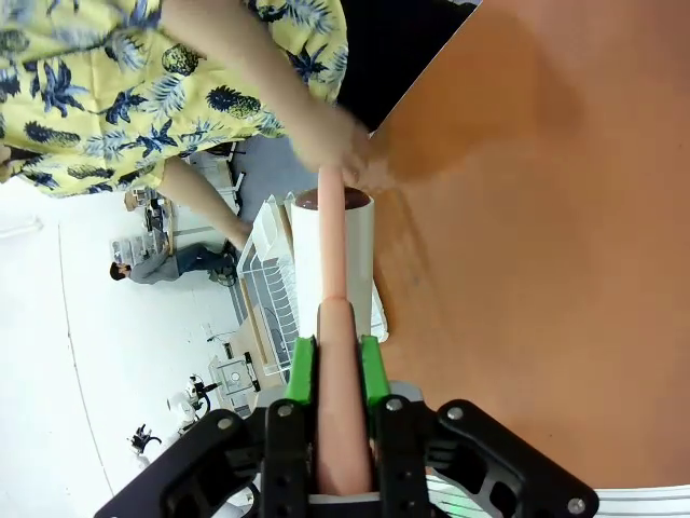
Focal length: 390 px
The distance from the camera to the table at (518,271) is 428 mm.
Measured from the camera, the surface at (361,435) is 109 mm away.
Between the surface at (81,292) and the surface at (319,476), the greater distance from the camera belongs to the surface at (81,292).
